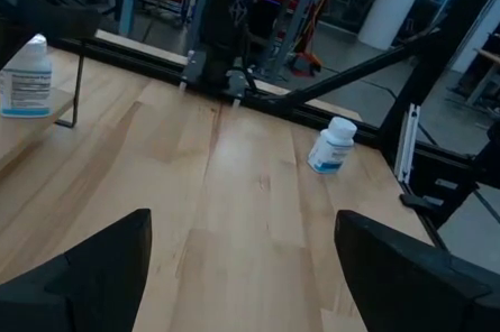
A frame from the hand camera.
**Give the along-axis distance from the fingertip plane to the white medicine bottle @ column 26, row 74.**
About 27.6 cm.

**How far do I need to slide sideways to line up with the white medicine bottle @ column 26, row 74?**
20.3 cm to the left.

